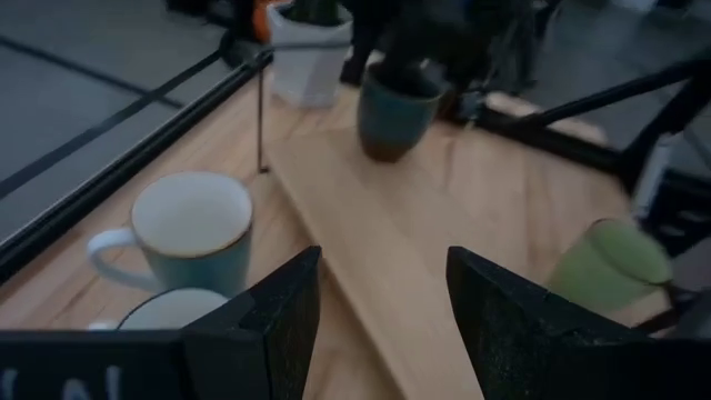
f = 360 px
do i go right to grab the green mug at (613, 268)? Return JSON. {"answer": true}
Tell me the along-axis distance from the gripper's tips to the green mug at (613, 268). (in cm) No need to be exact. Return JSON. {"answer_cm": 23}
